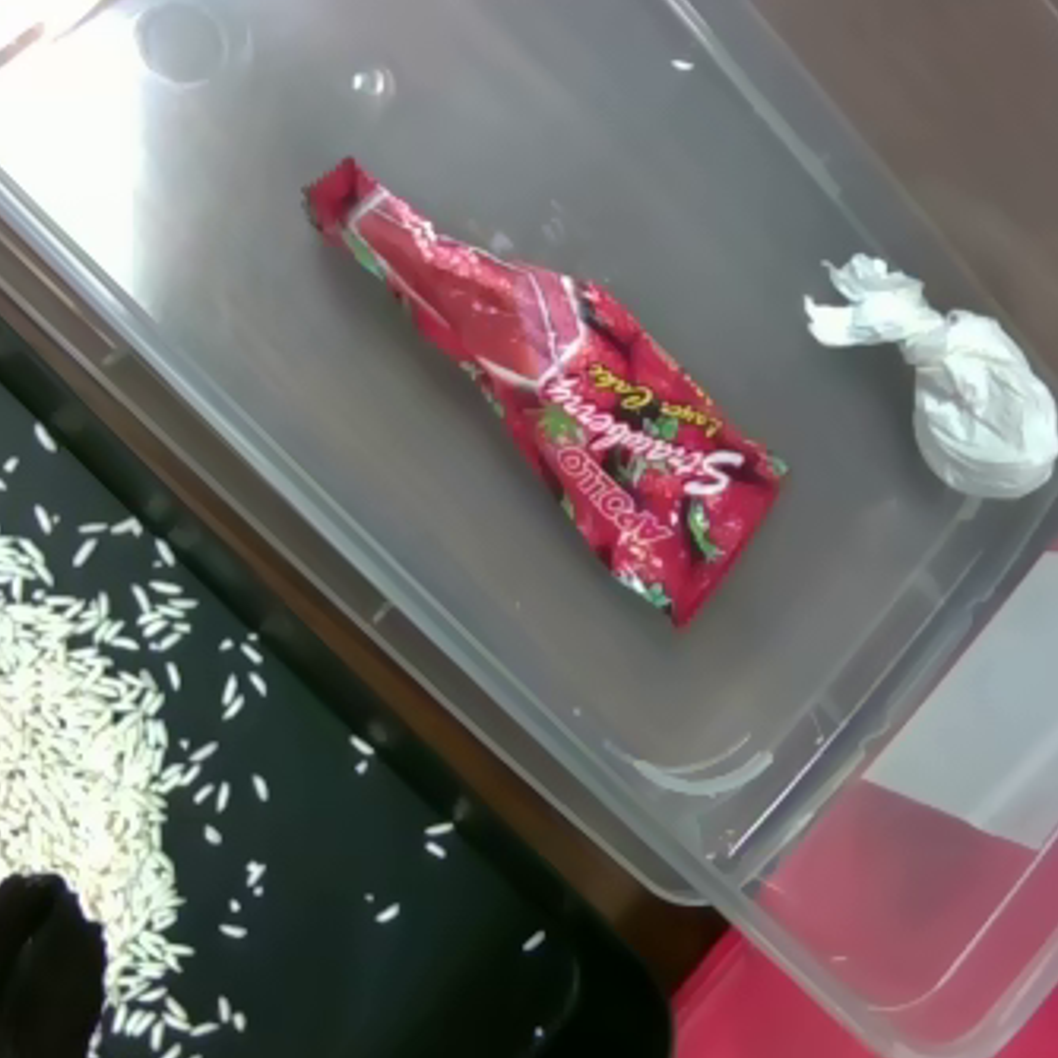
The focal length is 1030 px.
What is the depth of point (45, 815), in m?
0.225
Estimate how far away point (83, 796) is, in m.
0.228
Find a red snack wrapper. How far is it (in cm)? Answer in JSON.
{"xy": [559, 391], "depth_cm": 25.3}
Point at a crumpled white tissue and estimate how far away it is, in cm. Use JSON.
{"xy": [970, 400], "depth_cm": 26.7}
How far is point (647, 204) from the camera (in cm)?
27.3
